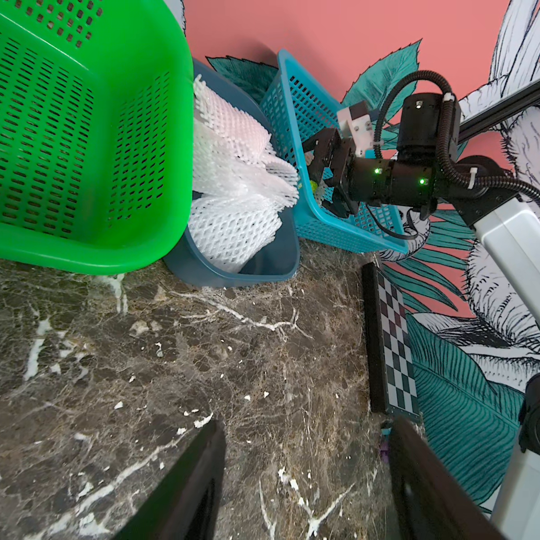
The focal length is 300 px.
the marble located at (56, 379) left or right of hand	left
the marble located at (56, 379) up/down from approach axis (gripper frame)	down: 7.9 centimetres
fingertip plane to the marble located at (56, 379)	9.4 centimetres
